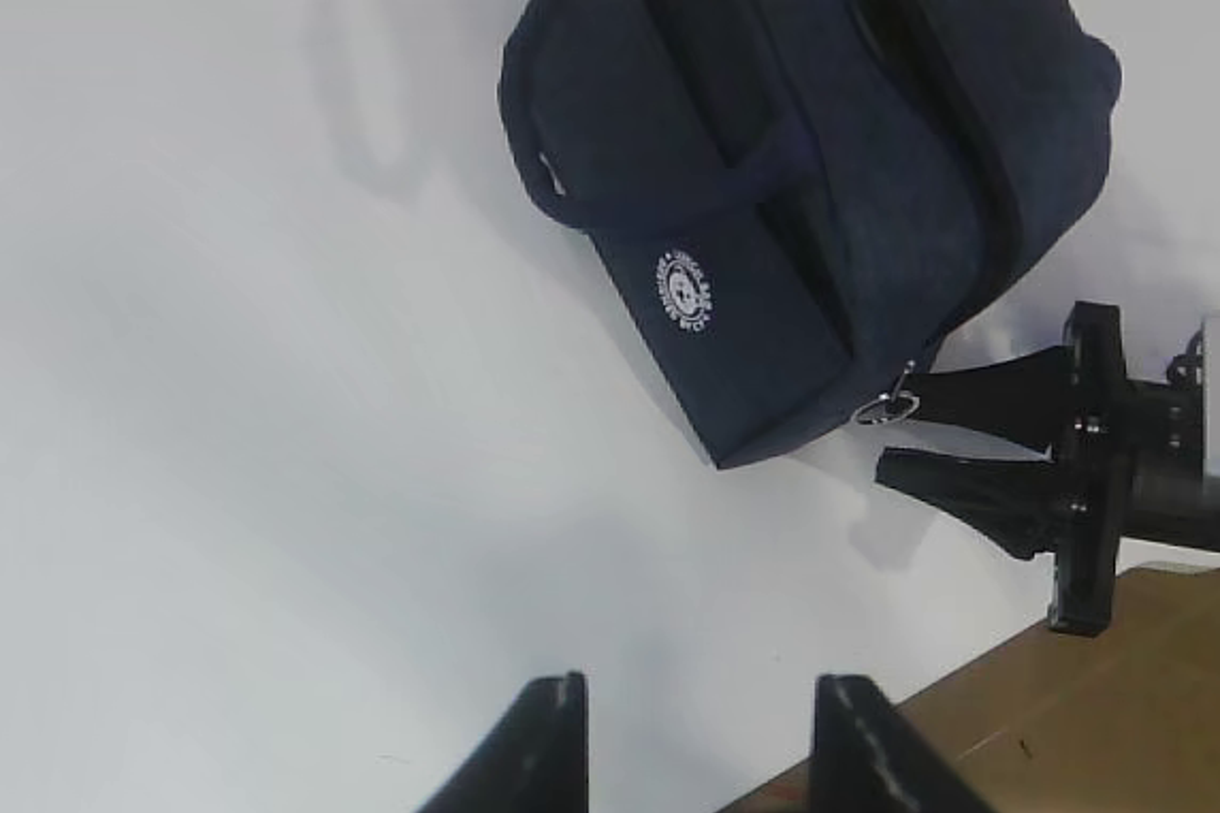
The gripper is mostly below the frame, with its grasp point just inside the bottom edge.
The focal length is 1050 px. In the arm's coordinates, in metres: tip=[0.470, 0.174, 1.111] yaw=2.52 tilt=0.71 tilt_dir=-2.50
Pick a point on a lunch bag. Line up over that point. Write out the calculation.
Lunch bag: pixel (811, 188)
Going straight down, the gripper lands at: (486, 796)
Gap right in the image ≈ 0.071 m
Gap up in the image ≈ 0.175 m
Image right, in the arm's axes = (cos(yaw), sin(yaw)) = (cos(2.52), sin(2.52)) = (-0.813, 0.582)
Image up, in the arm's axes = (-sin(yaw), cos(yaw)) = (-0.582, -0.813)
Move = gap right × image right + gap up × image up = 0.071 × (-0.813, 0.582) + 0.175 × (-0.582, -0.813) = (-0.160, -0.101) m
New position = tip + move = (0.470, 0.174) + (-0.160, -0.101) = (0.310, 0.073) m
Distance to move = √((-0.160)² + (-0.101)²) = 0.189 m
Already lined up (within 0.02 m)? 0.189 ≥ 0.02, so no
